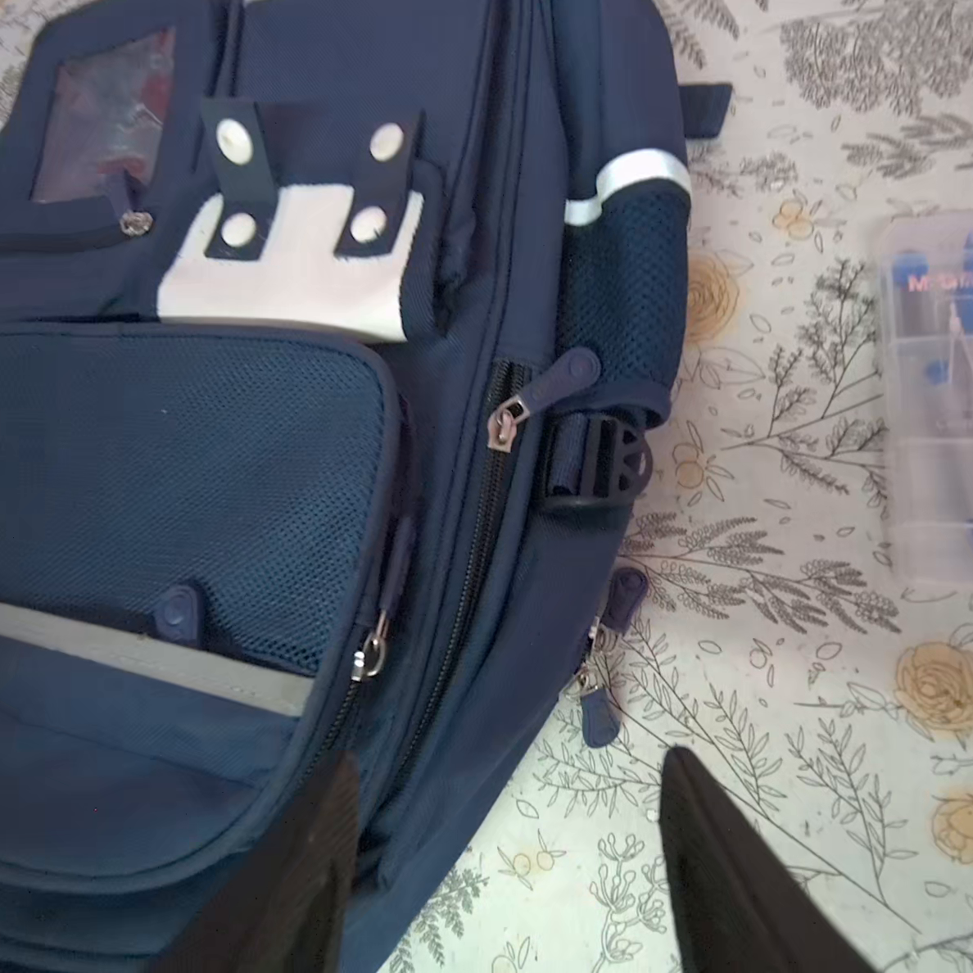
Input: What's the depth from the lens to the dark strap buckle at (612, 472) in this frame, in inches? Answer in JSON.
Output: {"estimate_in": 6.9}
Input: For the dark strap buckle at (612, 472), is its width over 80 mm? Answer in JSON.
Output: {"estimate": false}
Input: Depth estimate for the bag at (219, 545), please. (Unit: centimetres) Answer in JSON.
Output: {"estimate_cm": 16.9}
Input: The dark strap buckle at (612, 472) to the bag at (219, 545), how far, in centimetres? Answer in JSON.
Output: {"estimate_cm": 12.4}
